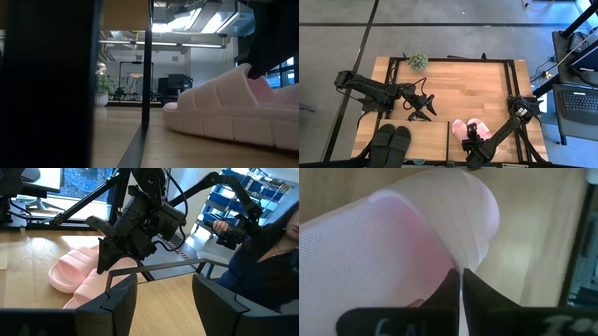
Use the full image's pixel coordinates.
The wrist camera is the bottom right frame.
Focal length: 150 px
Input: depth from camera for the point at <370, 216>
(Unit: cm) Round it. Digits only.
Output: 12
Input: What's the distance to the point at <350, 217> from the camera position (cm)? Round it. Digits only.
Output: 11
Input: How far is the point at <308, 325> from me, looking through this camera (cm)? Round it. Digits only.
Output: 11
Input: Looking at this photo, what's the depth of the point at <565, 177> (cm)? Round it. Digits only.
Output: 37
